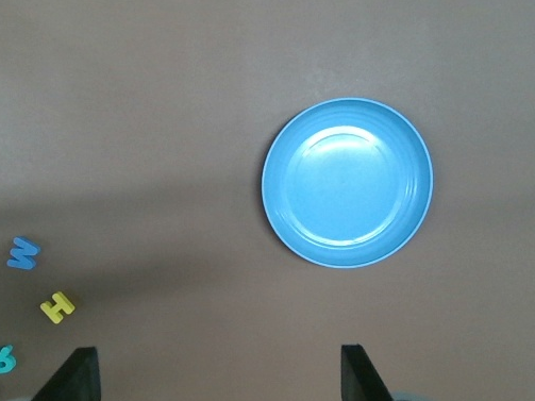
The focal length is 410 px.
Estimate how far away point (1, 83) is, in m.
0.477
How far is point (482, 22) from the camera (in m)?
0.472
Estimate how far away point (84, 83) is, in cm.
47.8
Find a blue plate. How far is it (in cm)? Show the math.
Pixel: (348, 170)
Endpoints: (262, 182), (432, 182)
Size in the image = 432 − 262 = 170 px
Real size ≈ 19.7 cm
Depth = focal length × real size / size in the image = 410 × 19.7 / 170 = 47.5 cm
